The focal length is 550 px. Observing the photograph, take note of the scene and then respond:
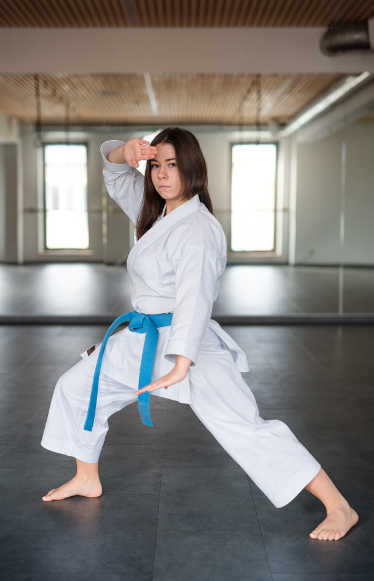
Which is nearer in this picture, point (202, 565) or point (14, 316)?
point (202, 565)

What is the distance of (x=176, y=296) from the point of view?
152 centimetres

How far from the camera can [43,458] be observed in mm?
2320

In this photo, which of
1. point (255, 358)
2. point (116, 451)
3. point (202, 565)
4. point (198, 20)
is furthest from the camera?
point (198, 20)

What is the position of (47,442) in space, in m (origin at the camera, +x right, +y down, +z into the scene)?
(-0.47, 0.51, 1.84)

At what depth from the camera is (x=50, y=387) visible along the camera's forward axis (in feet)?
11.0

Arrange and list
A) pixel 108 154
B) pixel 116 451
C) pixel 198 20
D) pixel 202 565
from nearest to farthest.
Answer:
pixel 202 565
pixel 108 154
pixel 116 451
pixel 198 20

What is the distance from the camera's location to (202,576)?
151 centimetres

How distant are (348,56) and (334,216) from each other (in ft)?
5.03

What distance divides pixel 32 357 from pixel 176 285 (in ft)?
9.25

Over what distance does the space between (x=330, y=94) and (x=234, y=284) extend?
217 cm

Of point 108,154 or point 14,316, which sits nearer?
point 108,154

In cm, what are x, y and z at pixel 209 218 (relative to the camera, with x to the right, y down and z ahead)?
(7, -22, 165)

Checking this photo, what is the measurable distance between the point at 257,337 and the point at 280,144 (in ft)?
6.76

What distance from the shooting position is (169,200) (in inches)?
68.7

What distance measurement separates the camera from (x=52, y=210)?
5.34m

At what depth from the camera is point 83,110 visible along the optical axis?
5496mm

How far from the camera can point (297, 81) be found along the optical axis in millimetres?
5379

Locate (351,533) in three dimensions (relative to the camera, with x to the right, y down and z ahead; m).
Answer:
(0.52, 0.77, 1.74)

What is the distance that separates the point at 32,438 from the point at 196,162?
157 cm

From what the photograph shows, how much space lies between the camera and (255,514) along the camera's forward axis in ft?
6.10

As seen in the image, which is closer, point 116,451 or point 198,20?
point 116,451

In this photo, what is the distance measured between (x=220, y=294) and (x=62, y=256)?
6.13 feet
